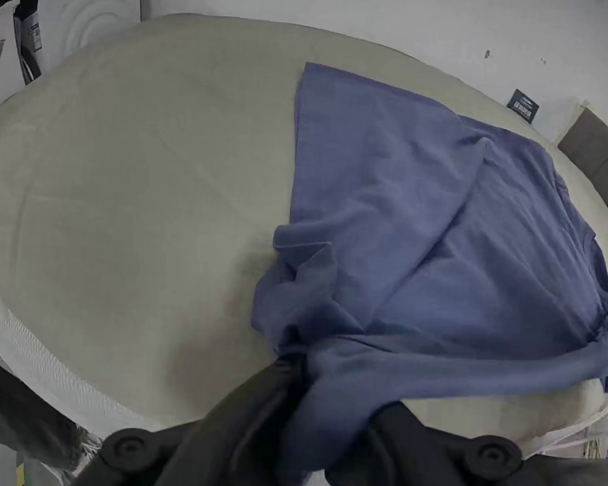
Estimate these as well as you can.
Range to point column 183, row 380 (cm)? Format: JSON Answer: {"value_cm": 10.2}
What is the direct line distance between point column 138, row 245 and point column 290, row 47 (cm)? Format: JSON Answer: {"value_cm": 51.3}
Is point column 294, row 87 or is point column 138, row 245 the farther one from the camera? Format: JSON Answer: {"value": "point column 294, row 87"}
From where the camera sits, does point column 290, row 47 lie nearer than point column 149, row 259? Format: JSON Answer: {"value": false}
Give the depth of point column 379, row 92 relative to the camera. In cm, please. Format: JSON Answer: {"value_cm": 30.1}
